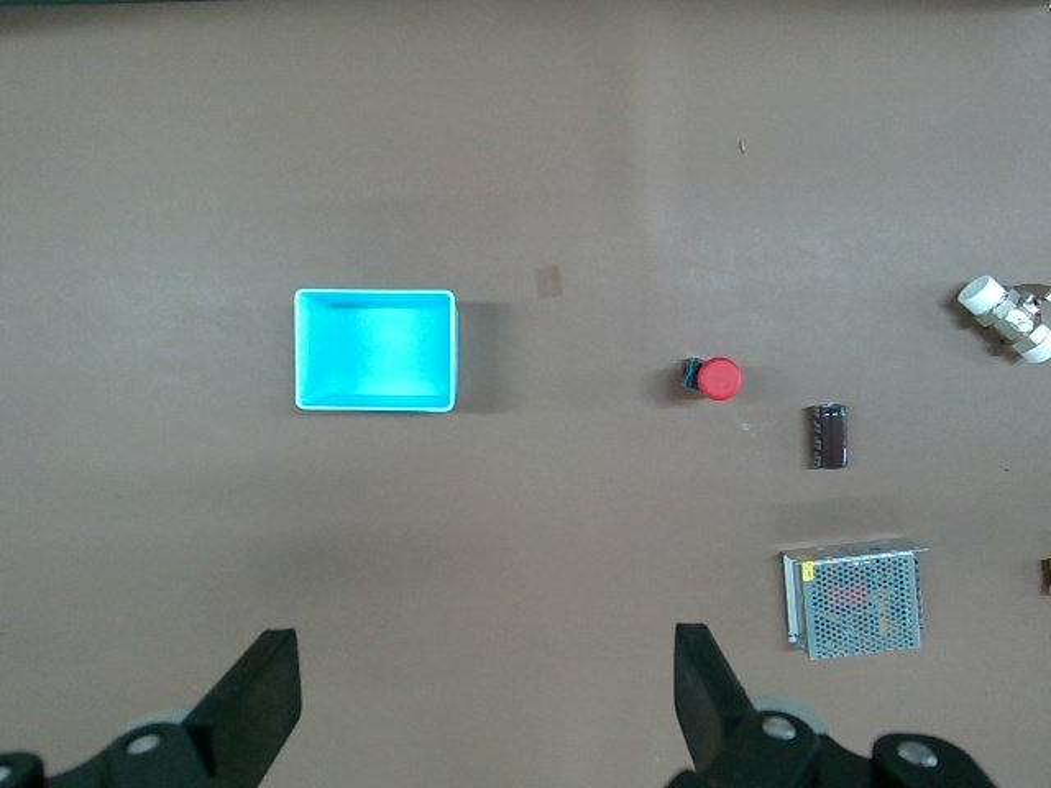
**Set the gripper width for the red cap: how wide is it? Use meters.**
Around 0.039 metres.

